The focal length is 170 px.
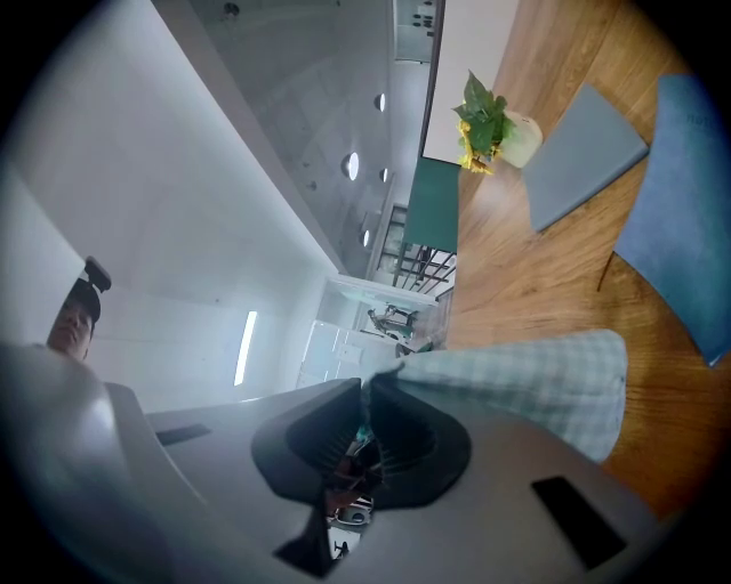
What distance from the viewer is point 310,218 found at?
203.4 cm

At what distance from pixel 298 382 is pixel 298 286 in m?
1.958

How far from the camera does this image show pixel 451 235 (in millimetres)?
1160

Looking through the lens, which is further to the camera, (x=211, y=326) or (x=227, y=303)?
(x=227, y=303)

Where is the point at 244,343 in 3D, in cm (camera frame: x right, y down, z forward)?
(-176.0, 72.6, 213.5)

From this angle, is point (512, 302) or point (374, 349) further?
point (374, 349)

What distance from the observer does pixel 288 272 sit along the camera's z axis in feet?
11.123

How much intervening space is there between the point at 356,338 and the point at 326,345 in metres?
0.623

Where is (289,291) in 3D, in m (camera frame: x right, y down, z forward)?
(-1.645, -0.049, 3.482)

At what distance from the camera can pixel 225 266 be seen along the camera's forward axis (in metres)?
2.249

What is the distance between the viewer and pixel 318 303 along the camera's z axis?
334.1 cm

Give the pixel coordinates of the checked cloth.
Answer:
(527, 381)

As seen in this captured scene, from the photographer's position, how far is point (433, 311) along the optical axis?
3212 mm

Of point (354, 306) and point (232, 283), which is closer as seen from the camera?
point (232, 283)

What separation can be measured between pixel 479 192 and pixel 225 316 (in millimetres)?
3360

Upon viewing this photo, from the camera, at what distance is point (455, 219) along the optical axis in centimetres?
101.8

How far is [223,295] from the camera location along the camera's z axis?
228.5 centimetres

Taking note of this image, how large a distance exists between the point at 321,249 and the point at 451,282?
2.059 meters
